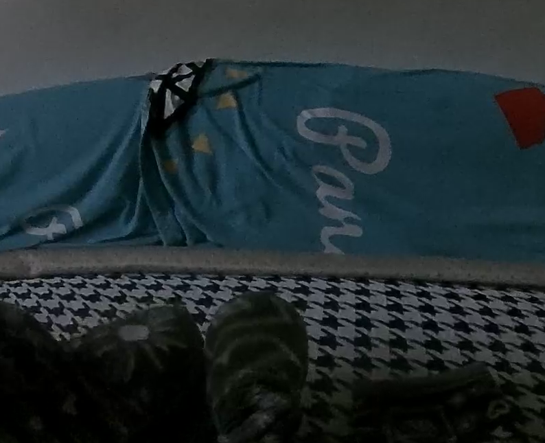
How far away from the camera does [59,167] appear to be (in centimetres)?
48.1

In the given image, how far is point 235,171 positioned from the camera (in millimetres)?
463

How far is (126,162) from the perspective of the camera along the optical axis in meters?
0.47

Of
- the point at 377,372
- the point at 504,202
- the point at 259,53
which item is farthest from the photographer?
the point at 259,53

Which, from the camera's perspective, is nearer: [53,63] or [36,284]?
[36,284]

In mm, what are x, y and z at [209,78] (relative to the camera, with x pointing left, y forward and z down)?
(58, 472, -137)

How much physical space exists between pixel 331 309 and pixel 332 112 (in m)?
0.18

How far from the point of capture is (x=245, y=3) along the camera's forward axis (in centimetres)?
50.1

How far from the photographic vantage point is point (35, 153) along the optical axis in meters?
0.48

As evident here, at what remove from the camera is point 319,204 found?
0.46 m

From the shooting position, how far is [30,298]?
1.398 ft

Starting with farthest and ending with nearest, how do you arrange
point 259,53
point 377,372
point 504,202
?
point 259,53
point 504,202
point 377,372

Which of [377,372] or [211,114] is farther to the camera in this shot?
[211,114]

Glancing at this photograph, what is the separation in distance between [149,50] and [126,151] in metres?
0.13

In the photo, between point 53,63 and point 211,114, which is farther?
point 53,63

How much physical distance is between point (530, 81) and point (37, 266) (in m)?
0.54

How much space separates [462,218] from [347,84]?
15.9cm

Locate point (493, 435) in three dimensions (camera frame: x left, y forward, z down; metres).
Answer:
(-0.130, 0.256, 0.117)

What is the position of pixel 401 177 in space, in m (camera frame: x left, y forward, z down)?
(-0.115, 0.448, -0.041)

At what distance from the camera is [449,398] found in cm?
28.0

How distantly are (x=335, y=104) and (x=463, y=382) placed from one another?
26.7 centimetres

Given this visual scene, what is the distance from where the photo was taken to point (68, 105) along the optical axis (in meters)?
0.49

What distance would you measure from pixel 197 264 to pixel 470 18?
1.229 feet
